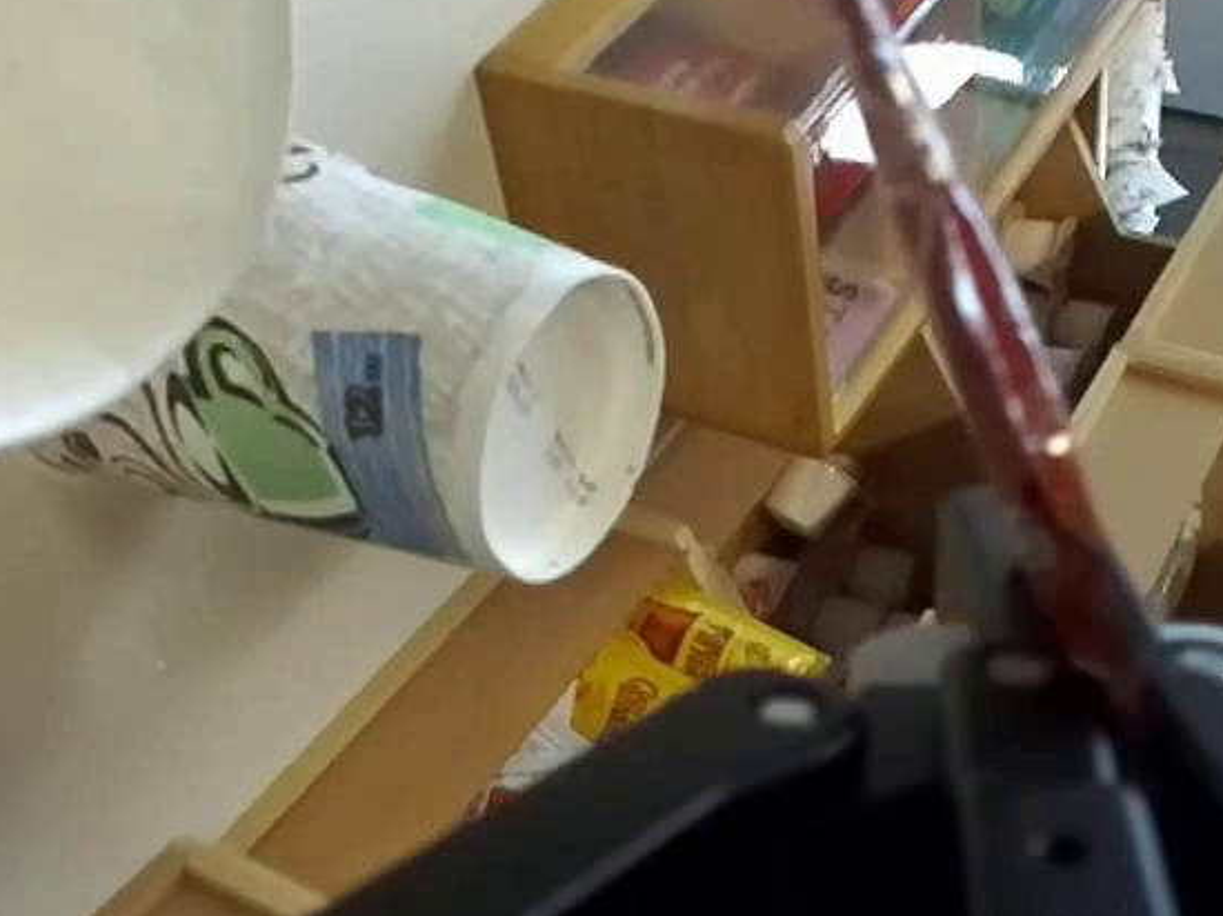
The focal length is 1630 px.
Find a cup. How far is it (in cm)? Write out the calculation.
Location: (408, 396)
Opposite edges: (323, 530), (404, 190)
Apparent span = sqrt((404 - 323)**2 + (530 - 190)**2) = 350 px
Real span ~ 6.3 cm
Depth = focal length * real span / apparent span = 1630 * 6.3 / 350 = 29.3 cm
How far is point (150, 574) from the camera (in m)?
0.372
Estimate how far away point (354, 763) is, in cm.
43.9
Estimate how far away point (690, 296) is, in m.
0.440
